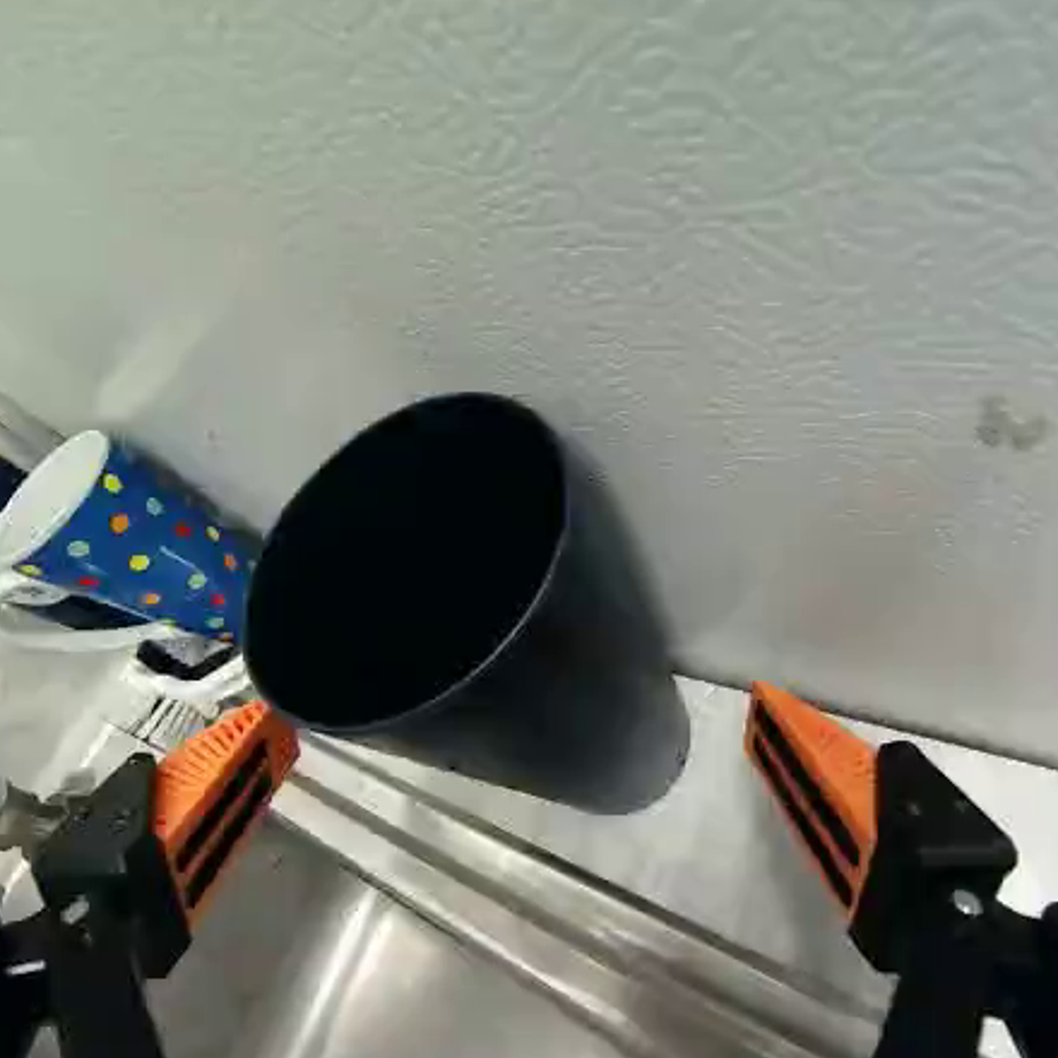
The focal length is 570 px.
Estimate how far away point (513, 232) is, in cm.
9.8
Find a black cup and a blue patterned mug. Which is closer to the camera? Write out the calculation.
Black cup: at (448, 607), depth ≈ 19.9 cm
Blue patterned mug: at (99, 522), depth ≈ 30.1 cm
Compare the depths: 19.9 < 30.1
Closer to the camera: black cup
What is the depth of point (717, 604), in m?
0.190
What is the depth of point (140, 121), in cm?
11.1
